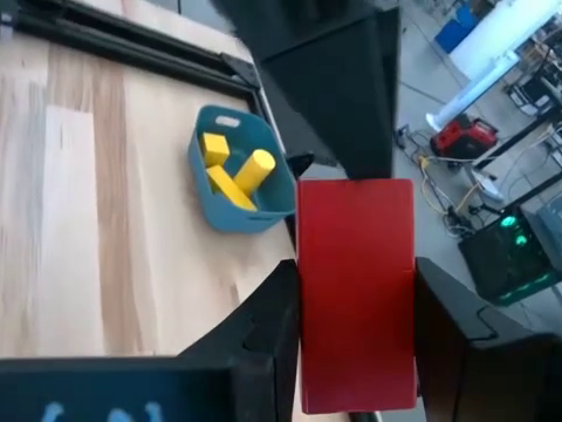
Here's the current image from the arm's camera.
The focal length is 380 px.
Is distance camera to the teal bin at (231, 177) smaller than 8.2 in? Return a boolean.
False
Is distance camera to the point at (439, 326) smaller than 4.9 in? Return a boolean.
True
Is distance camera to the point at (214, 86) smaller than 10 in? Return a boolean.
False
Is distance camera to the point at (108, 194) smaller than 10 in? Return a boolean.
False
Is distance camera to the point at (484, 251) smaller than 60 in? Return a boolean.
False
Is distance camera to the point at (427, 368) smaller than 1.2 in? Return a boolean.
False
